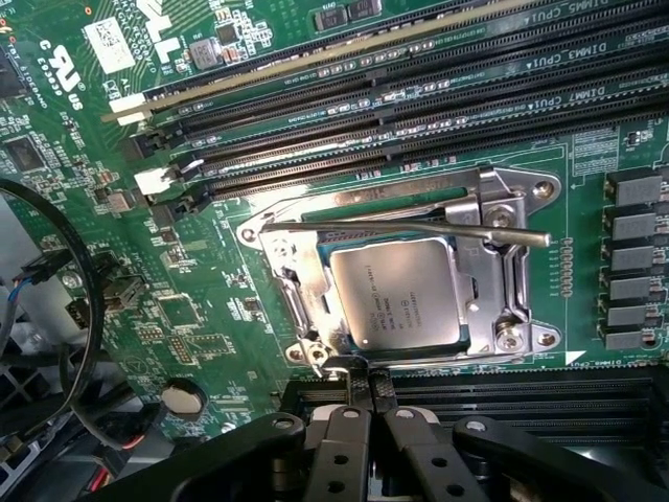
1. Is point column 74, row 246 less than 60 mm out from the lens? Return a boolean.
False
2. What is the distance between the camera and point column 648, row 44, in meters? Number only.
0.095
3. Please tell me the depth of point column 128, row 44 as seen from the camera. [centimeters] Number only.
12.0
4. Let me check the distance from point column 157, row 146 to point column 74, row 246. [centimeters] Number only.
5.1
